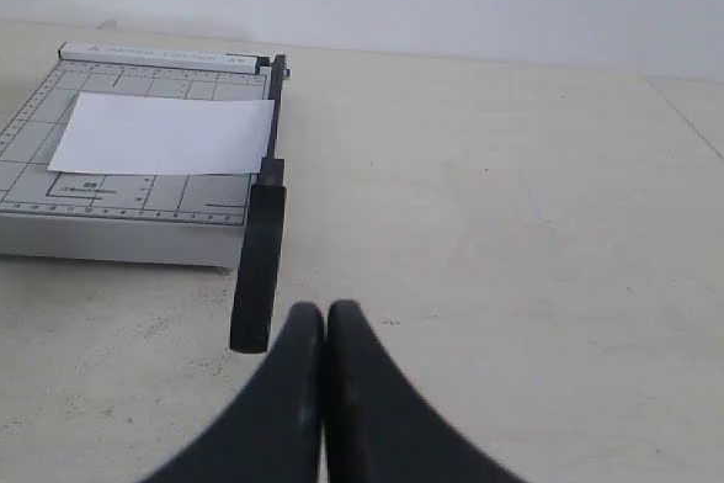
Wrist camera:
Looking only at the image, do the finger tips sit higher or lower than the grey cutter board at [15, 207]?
Lower
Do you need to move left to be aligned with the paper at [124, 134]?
Yes
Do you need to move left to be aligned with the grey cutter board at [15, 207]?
Yes
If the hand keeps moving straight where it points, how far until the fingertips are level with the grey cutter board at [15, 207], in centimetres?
Around 22.4 cm
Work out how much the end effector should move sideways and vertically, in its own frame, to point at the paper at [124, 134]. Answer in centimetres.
Left: 13.7 cm and down: 4.4 cm
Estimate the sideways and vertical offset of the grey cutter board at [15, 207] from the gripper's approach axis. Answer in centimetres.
Left: 17.7 cm and down: 6.4 cm
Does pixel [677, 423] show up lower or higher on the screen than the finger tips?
Lower
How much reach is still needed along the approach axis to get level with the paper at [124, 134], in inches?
Around 12.0 in
